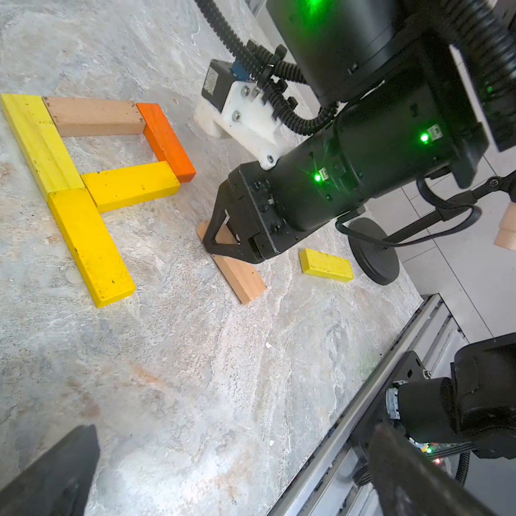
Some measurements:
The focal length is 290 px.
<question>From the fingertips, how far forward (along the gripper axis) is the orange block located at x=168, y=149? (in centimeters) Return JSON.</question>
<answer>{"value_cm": 26.5}</answer>
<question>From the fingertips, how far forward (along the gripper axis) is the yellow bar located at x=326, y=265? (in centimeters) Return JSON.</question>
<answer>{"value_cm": 28.2}</answer>
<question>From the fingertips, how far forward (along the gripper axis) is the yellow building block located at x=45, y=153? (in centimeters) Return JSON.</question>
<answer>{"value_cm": 18.4}</answer>
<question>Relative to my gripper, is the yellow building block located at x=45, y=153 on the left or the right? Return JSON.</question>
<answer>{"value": "left"}</answer>
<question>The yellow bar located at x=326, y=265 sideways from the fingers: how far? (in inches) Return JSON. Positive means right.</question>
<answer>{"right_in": 4.9}</answer>
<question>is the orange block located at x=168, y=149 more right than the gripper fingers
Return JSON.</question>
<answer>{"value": false}</answer>
